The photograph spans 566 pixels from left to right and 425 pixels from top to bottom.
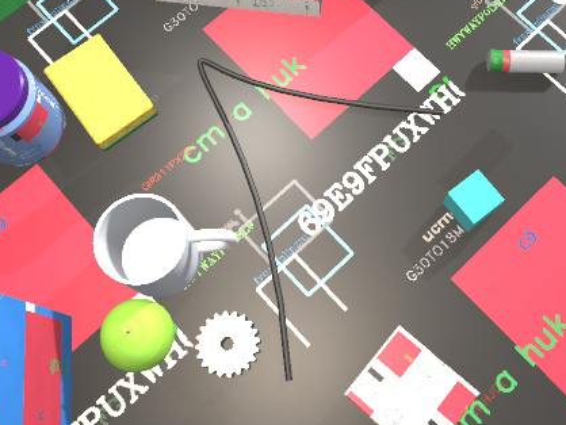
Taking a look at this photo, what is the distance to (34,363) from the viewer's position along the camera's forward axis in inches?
23.35

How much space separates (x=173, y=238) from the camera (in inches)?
27.16

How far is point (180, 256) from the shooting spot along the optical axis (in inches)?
24.06

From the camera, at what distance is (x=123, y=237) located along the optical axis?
68.4 centimetres

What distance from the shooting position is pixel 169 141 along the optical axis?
2.352 feet

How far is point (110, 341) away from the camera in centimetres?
62.5

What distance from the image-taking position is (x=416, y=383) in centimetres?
62.0

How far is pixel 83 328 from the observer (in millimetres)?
681

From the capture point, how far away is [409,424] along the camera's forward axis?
2.010 feet
